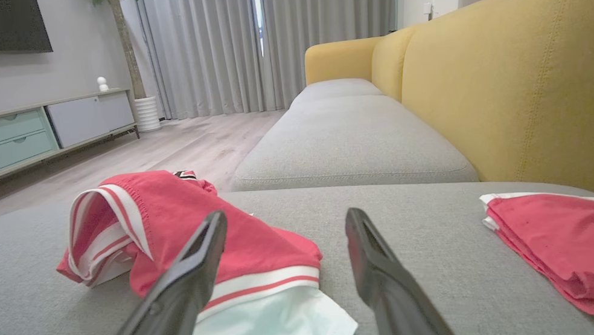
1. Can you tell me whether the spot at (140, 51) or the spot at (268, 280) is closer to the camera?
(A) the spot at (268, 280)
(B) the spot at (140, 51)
(A)
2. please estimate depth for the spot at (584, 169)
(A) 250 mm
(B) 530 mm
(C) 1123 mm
(B)
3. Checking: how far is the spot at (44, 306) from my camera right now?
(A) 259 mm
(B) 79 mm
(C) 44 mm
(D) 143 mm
(A)
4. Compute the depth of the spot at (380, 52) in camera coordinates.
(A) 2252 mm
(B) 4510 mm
(A)
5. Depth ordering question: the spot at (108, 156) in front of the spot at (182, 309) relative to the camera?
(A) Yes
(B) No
(B)
